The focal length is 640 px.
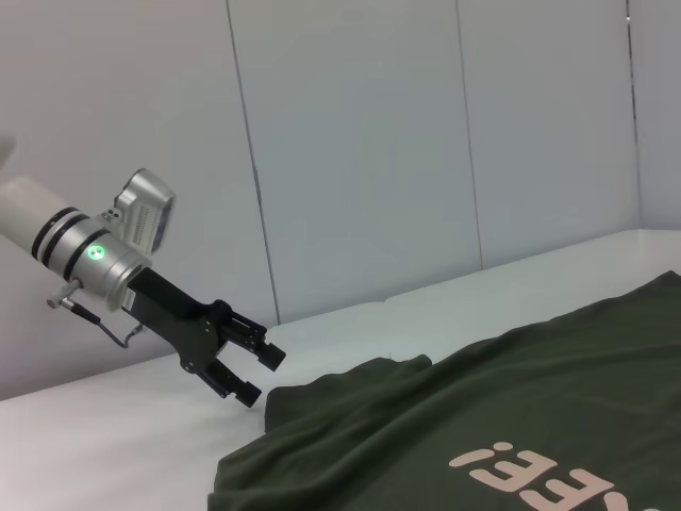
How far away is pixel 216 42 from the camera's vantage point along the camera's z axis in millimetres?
865

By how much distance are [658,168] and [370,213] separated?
59.7 cm

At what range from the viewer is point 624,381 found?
21.75 inches

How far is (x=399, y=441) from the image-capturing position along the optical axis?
490 mm

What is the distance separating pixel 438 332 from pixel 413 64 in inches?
17.97

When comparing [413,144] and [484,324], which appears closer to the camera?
[484,324]

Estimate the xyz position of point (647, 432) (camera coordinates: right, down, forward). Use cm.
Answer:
(21.2, 12.4, 45.9)

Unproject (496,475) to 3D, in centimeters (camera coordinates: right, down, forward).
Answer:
(9.9, 14.3, 42.7)

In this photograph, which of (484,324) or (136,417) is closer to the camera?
(136,417)

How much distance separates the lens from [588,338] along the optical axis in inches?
26.60

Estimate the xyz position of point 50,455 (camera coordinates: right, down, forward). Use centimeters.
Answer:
(-26.2, 17.5, 57.6)

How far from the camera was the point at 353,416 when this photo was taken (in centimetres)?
53.9

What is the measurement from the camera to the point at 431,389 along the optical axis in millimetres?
587

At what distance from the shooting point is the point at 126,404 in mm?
684

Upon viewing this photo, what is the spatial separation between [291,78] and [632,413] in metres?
0.64

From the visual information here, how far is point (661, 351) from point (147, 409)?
0.50 m

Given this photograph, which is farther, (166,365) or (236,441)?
(166,365)

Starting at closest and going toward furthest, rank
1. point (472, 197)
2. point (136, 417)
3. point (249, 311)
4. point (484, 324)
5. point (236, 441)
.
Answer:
1. point (236, 441)
2. point (136, 417)
3. point (484, 324)
4. point (249, 311)
5. point (472, 197)

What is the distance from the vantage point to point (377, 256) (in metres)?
1.02

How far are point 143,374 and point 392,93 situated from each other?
0.55 meters

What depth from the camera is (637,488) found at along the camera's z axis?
0.39 m

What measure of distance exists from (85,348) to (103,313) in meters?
0.05

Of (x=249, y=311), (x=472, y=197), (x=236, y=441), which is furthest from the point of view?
(x=472, y=197)
